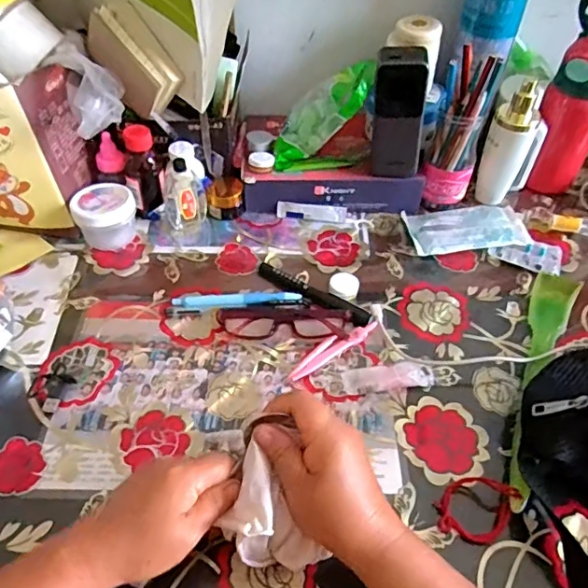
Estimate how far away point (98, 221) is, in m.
0.571
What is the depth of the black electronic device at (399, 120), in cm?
57.9
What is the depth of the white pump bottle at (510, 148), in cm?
61.8
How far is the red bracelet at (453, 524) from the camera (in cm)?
40.6
